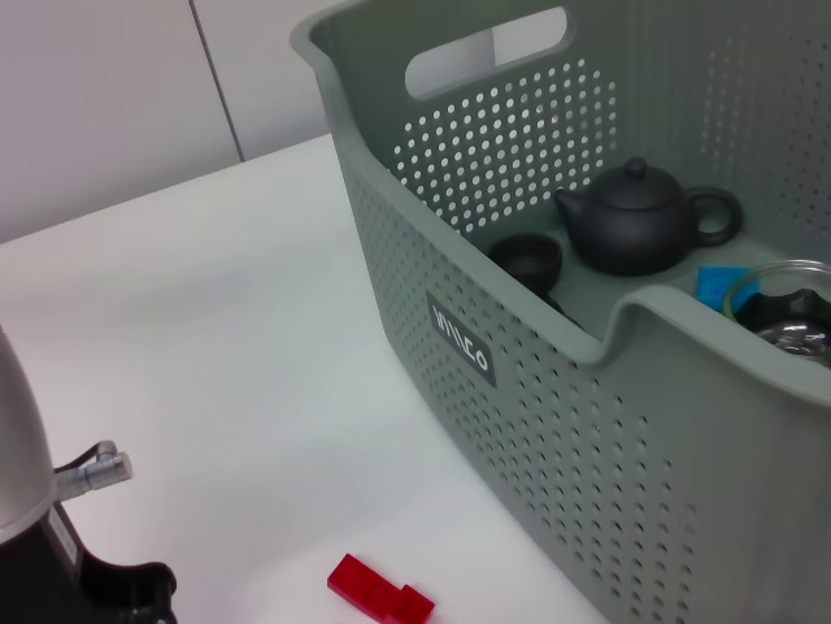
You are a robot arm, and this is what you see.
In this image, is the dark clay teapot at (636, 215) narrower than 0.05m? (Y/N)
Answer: N
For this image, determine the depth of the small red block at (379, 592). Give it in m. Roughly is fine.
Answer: 0.35m
